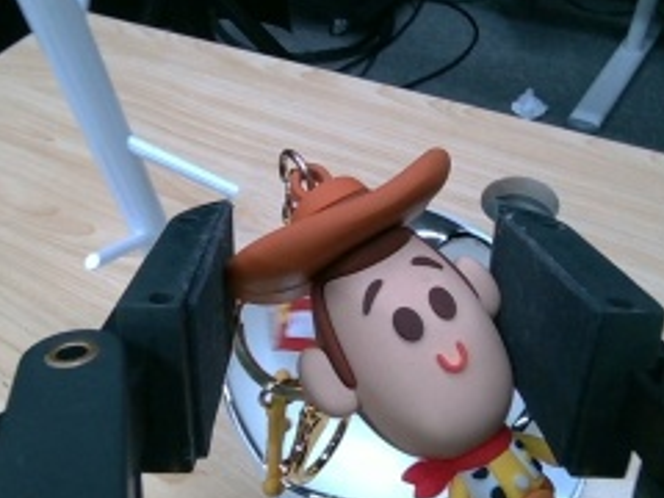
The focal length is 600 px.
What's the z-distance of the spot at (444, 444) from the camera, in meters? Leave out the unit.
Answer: 0.083
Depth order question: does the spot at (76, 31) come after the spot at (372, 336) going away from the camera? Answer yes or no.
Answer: Yes.
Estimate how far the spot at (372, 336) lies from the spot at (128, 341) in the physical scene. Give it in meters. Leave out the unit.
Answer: 0.034
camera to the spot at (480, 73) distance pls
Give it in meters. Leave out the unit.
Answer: 1.548
